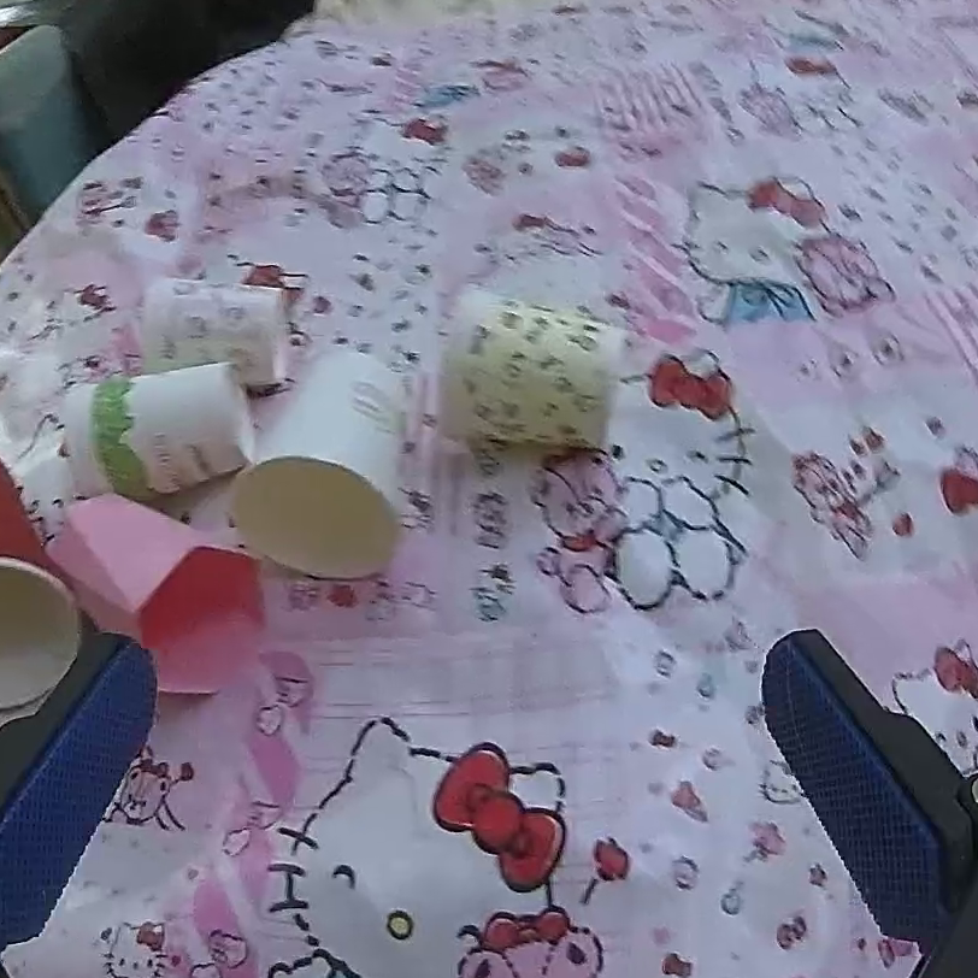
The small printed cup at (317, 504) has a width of 5.7 cm.
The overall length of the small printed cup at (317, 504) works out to 9.7 cm.
